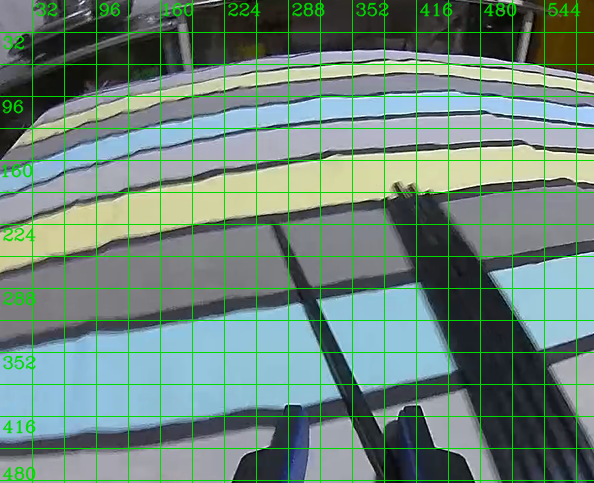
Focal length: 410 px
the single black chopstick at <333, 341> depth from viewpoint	0.143m
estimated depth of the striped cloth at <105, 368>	0.141m
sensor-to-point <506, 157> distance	0.236m
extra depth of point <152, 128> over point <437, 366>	0.173m
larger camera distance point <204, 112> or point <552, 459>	point <204, 112>
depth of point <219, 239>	0.191m
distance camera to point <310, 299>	0.159m
